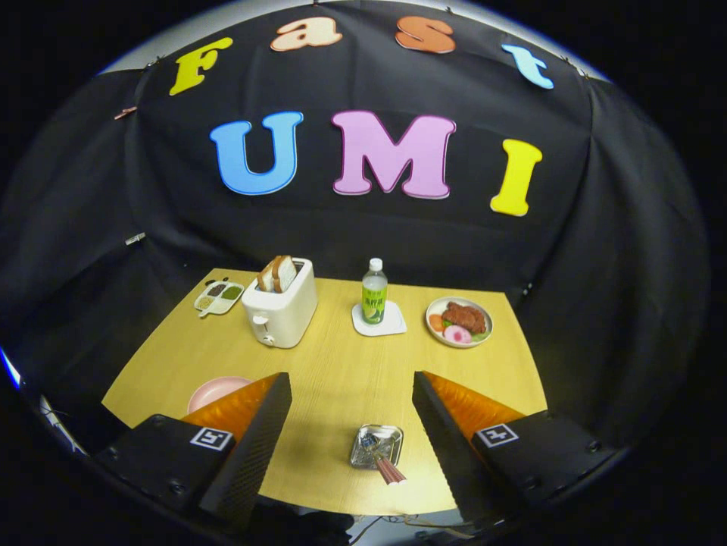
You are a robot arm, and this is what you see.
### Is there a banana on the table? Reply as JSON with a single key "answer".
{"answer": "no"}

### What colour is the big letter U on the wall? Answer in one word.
Blue

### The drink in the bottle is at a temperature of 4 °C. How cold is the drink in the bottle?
The drink in the bottle is at 4 °C.

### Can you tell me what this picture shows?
A two-jawed gripper reaches over a wooden table set with a toaster holding bread, a drink bottle, a plate of food and a small metal tray, in front of a black cloth with colourful letters spelling "Fast UMI".

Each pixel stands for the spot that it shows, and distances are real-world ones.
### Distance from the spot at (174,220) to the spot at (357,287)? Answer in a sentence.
The direct distance between the spot at (357,287) and the spot at (174,220) works out to 87.2 centimeters.

